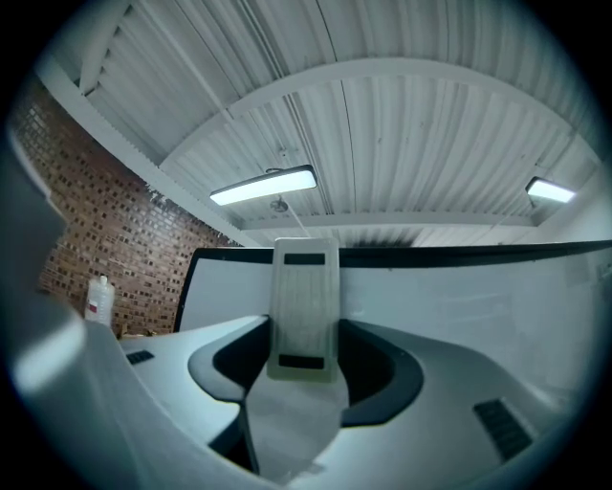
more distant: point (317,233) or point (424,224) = Point (317,233)
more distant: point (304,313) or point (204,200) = Point (204,200)
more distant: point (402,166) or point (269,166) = Point (269,166)
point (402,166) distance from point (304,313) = 1.69 m
